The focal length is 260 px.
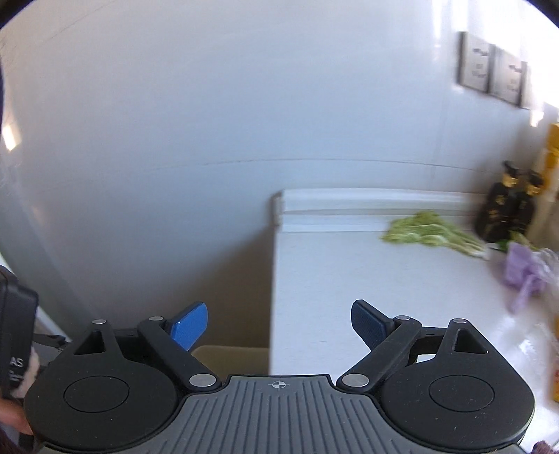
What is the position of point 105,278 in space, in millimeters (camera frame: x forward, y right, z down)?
(528, -437, 88)

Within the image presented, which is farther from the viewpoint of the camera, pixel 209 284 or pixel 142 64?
pixel 209 284

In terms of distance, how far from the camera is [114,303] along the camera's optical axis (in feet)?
1.936

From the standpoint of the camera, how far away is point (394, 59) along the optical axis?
23.8cm

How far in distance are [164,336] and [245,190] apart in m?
0.325

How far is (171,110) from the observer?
298mm

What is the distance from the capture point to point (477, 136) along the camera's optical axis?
0.289 meters

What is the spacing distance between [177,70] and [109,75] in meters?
0.117

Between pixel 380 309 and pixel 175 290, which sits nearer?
pixel 380 309

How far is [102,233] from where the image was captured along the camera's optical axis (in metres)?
0.440

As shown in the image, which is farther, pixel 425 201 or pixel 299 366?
pixel 425 201

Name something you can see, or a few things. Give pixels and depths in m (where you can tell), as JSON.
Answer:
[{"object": "pale wall", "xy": [210, 122], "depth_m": 0.312}, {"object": "lilac bag", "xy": [528, 269]}, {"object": "white worktop", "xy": [349, 279], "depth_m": 0.303}]

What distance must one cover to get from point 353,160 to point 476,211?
254 millimetres

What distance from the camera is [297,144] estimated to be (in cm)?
32.9

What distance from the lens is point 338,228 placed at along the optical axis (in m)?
0.375

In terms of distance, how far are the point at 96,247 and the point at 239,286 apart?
0.337m

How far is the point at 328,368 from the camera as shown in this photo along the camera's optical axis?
0.219 metres

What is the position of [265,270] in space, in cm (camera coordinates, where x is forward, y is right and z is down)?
(49.5, -3.3, 5.1)
